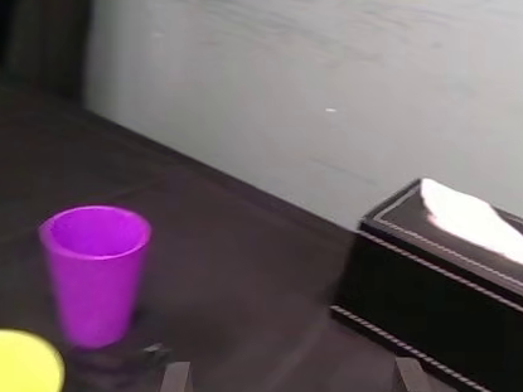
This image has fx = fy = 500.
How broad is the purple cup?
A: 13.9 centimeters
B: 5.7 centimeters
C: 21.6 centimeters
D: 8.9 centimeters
B
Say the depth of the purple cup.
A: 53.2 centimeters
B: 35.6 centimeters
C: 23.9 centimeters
B
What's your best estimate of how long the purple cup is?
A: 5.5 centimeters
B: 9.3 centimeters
B
